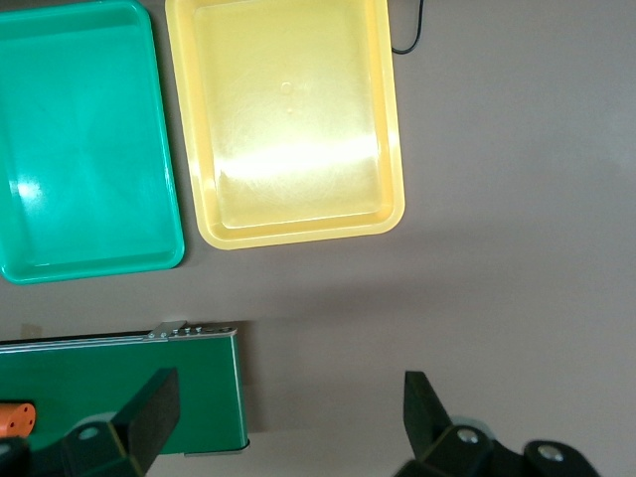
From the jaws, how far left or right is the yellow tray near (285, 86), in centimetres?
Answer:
3.1cm to the left
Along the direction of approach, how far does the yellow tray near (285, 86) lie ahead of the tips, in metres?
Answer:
Around 0.358m
